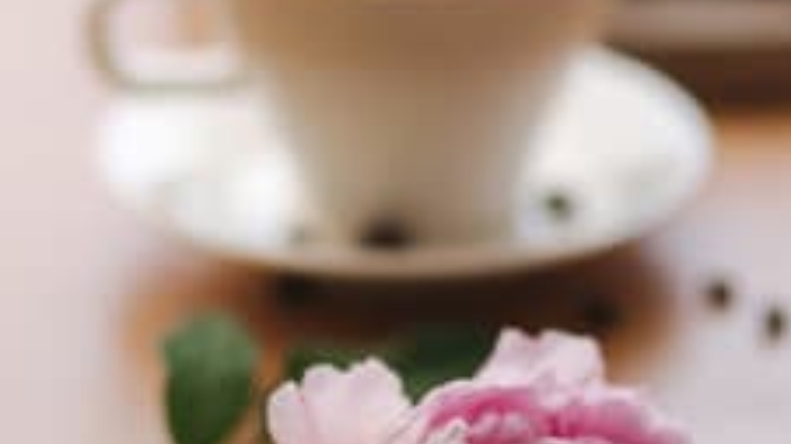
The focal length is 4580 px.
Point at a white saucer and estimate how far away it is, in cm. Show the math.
Position in the image: (264, 218)
Endpoints: (110, 183), (712, 162)
Size in the image = √((712 − 110)² + (183 − 162)²) = 602 px
Actual size ≈ 14.3 cm
Distance from the camera = focal length × actual size / size in the image = 4580 × 14.3 / 602 = 108.8 cm
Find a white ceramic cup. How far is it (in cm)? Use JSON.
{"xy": [390, 8], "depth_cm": 101.2}
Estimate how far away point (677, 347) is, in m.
1.03
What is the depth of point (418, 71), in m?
1.02
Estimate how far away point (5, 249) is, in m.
1.07
